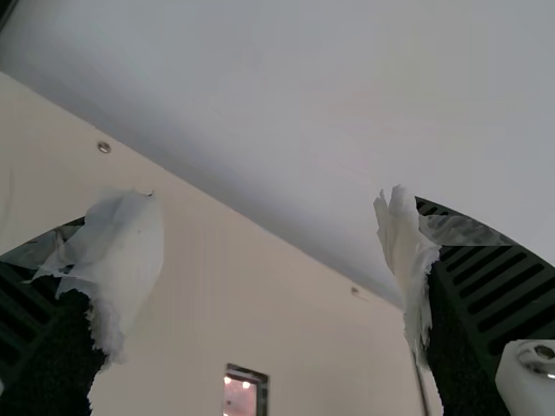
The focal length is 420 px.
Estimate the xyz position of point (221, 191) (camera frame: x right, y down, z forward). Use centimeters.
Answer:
(-7.7, -2.2, 58.7)

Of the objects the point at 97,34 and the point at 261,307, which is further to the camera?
the point at 261,307

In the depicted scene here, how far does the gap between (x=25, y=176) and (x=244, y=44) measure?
239 millimetres

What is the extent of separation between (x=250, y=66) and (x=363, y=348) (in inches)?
18.44

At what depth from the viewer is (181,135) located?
515 millimetres

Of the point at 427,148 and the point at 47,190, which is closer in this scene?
the point at 47,190

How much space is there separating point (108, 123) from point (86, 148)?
81 mm

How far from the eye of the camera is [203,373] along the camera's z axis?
0.42 metres

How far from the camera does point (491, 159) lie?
545 millimetres

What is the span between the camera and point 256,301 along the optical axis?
1.719 ft

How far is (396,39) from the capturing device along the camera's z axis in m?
0.42

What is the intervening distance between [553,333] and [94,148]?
442 millimetres

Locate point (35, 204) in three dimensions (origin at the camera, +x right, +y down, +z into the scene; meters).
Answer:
(-0.207, -0.003, 0.367)

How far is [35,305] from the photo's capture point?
8.5 centimetres

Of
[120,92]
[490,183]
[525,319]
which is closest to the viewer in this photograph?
[525,319]

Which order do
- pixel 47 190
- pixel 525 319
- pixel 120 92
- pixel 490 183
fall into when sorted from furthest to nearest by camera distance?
pixel 490 183, pixel 120 92, pixel 47 190, pixel 525 319

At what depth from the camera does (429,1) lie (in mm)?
394

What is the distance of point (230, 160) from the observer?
547 mm

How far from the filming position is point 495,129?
50.6 cm

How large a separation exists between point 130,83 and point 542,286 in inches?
18.21

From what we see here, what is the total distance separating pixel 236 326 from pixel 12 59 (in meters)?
0.37

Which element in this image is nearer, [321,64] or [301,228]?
[321,64]

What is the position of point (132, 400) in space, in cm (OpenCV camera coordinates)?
(-12.3, 16.4, 36.1)
